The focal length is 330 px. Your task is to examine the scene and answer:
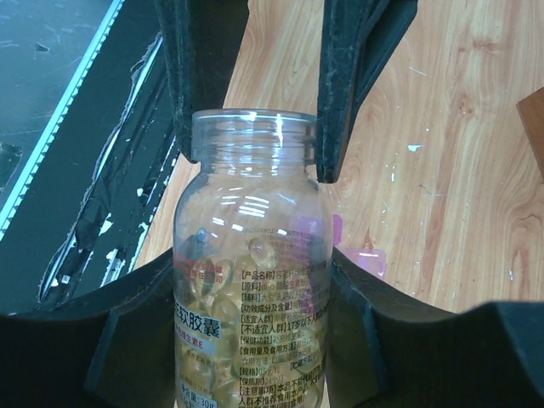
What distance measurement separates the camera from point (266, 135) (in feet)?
0.279

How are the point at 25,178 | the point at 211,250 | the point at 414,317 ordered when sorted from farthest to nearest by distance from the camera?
1. the point at 25,178
2. the point at 211,250
3. the point at 414,317

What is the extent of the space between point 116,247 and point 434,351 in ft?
0.993

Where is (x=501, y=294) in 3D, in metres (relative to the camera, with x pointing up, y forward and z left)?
(-0.092, 0.324, -0.229)

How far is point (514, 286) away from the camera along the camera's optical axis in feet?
1.072

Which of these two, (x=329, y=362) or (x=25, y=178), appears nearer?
(x=329, y=362)

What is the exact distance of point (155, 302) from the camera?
91 millimetres

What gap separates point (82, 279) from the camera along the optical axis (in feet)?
0.958

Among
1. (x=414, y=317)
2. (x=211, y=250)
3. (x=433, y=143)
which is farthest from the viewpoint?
(x=433, y=143)

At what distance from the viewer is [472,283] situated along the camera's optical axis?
323 millimetres

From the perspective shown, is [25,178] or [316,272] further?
[25,178]

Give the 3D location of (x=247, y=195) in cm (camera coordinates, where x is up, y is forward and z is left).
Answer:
(0.2, 8.6, 0.6)

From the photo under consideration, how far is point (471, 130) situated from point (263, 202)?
36.3cm

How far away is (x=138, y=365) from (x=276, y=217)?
0.164 ft

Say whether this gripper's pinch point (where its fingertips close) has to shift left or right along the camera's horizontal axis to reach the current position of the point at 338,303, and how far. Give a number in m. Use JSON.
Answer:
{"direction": "right", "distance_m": 0.026}

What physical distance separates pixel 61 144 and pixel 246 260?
30.7cm

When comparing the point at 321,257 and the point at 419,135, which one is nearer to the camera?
the point at 321,257

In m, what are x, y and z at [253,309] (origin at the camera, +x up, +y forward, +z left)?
(-0.028, 0.084, 0.004)

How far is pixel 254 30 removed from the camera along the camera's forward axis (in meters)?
0.363

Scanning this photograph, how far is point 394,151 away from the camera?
346 millimetres

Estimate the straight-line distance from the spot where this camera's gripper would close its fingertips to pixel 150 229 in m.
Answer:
0.189

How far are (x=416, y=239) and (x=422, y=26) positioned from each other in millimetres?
252

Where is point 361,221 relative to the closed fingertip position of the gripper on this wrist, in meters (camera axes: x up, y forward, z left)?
(0.000, 0.178, -0.097)

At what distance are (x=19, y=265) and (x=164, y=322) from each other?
0.264 metres

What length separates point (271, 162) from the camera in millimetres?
87

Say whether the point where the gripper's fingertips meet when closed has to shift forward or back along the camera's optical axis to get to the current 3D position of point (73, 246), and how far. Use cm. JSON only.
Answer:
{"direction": "forward", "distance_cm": 14.6}

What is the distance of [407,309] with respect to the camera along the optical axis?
70 mm
